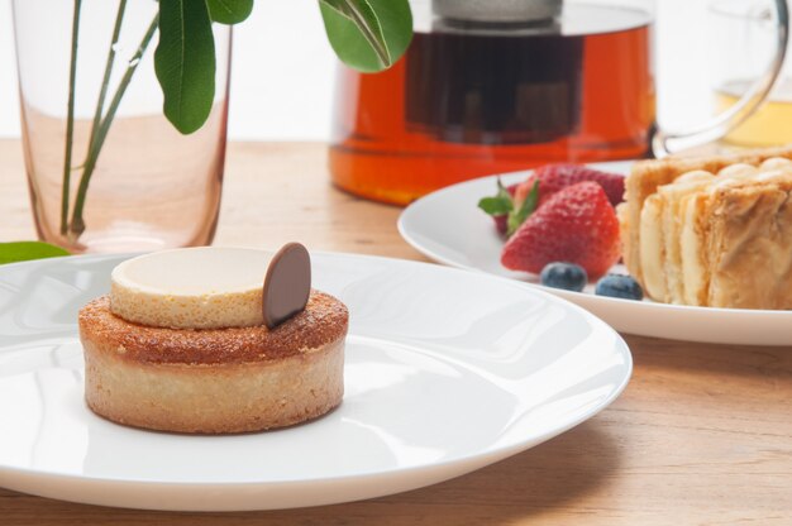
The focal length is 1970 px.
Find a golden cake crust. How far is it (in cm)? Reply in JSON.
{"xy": [215, 342], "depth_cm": 51.4}
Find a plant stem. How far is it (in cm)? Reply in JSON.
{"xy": [104, 132], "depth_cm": 64.8}
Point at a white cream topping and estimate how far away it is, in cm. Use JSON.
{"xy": [191, 287], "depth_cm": 52.4}
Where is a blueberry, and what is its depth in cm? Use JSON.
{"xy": [564, 276], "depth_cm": 65.8}
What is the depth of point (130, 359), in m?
0.518
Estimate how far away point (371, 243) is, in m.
0.750
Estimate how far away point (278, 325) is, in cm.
52.4
